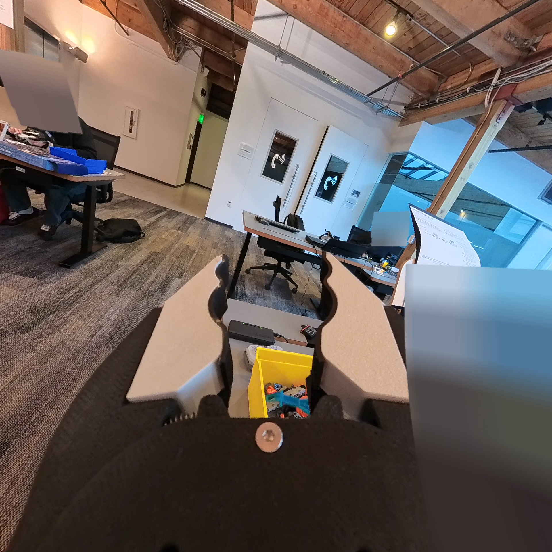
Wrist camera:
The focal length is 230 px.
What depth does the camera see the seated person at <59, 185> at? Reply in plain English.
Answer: In camera coordinates, the seated person at <59, 185> has a depth of 1.55 meters.
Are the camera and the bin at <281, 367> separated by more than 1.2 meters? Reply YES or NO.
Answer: NO
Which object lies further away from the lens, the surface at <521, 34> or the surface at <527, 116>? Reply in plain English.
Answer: Of the surface at <521, 34> and the surface at <527, 116>, the more remote from the camera is the surface at <527, 116>.
